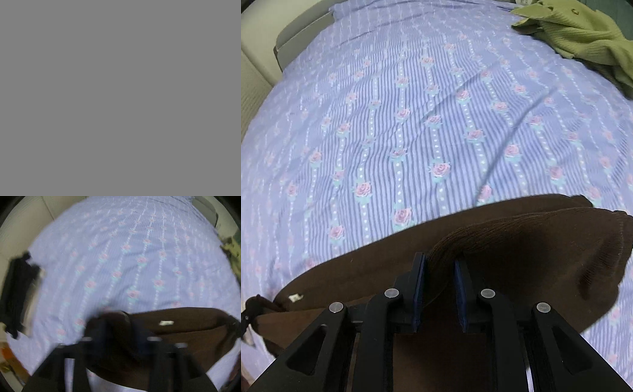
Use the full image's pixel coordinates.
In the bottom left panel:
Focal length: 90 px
Please report the distance between the lens and point (114,306). Use m.
Answer: 0.187 m
distance camera point (181,254)
Use m.
Answer: 0.214 m
What's the depth of point (51,319) in this frame, in m?
Answer: 0.190 m
From where this photo was taken, how far away is point (95,285), in m?
Answer: 0.200 m
